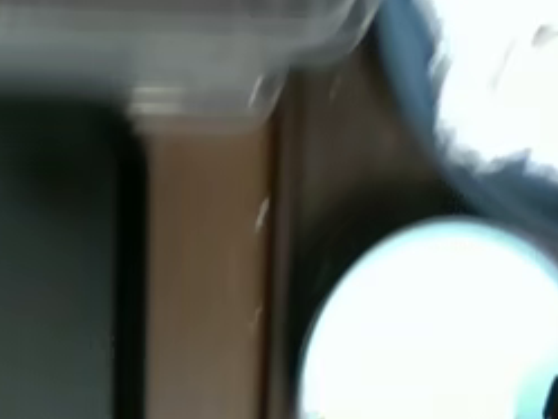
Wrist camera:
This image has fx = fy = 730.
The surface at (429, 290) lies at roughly 31.3 centimetres from the camera.
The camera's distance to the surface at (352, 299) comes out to 29.7 centimetres.
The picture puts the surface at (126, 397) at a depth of 28.7 centimetres.
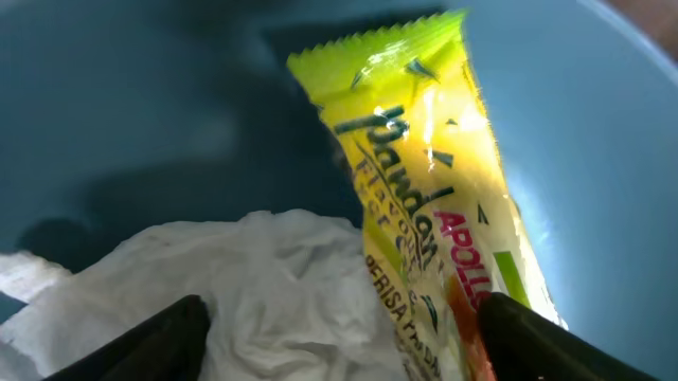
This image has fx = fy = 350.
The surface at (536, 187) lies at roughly 10.5 centimetres from the camera.
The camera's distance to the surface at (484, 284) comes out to 8.2 centimetres.
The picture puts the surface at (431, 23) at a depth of 7.6 centimetres.
